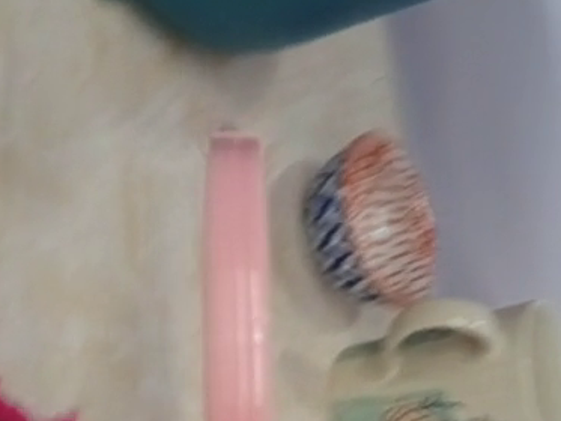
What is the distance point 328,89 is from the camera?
0.59m

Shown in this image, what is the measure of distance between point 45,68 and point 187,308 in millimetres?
147

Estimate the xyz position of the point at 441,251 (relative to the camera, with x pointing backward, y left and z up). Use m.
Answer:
(-0.676, -0.143, -0.037)

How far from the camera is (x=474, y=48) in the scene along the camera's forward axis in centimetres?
68.0

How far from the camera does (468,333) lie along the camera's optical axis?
44.6 cm

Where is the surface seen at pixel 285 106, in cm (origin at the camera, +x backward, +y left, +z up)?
(-53.2, -0.3, 7.3)

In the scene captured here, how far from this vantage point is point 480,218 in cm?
65.9

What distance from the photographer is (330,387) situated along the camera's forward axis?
0.50 meters

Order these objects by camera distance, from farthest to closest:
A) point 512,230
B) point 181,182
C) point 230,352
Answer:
point 512,230 > point 181,182 > point 230,352

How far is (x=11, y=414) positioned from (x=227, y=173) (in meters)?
0.21

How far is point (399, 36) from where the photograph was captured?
2.375 feet

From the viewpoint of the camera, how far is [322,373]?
498mm

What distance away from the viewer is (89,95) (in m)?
0.39

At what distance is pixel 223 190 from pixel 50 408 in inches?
9.42

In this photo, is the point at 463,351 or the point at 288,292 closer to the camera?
the point at 463,351

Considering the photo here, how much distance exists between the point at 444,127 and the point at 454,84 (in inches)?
1.56

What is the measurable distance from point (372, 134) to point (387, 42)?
8.56 inches

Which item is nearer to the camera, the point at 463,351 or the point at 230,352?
the point at 230,352

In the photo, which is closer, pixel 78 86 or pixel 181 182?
pixel 78 86

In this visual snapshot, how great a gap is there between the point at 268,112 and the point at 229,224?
0.40m

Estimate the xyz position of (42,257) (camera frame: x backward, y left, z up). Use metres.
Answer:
(-0.340, 0.109, -0.022)

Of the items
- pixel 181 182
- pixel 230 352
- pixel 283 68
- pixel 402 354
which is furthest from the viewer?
pixel 283 68

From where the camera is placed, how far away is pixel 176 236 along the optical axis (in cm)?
41.6
